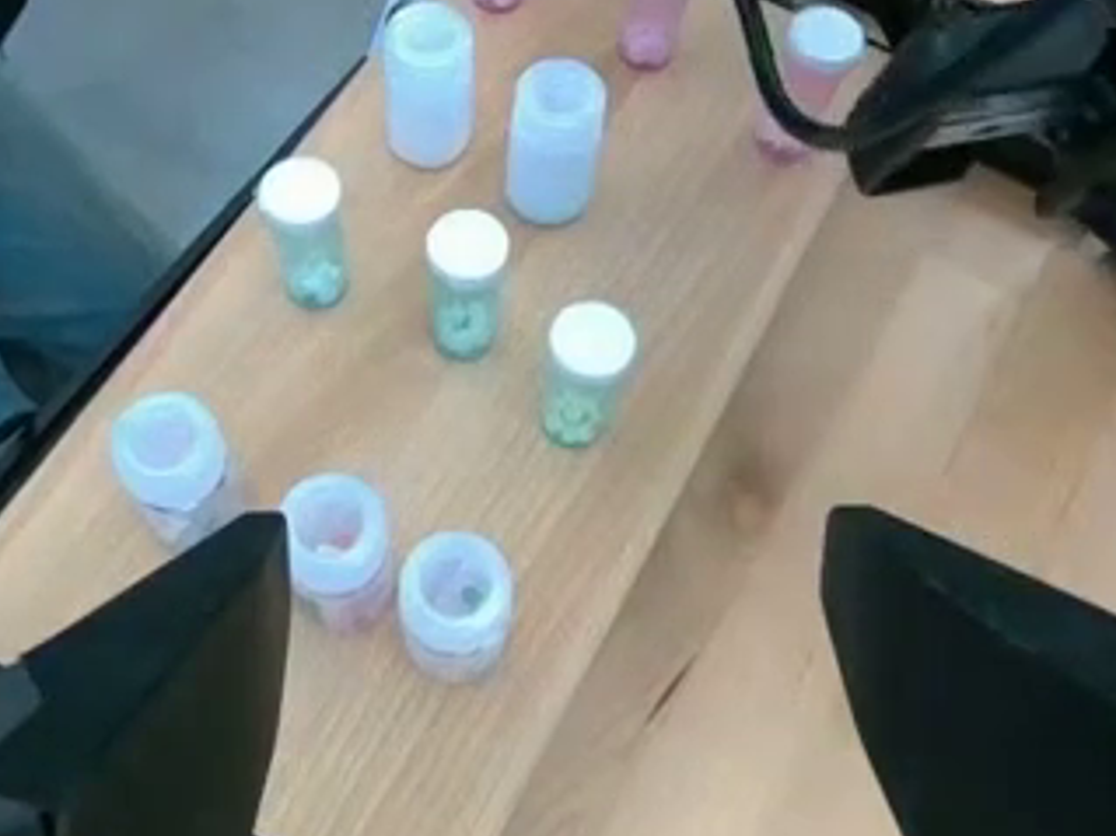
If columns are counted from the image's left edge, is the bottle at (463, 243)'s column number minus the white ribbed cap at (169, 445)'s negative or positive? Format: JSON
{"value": "positive"}
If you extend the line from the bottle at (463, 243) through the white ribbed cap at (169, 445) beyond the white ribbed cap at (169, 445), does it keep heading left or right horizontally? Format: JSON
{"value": "left"}
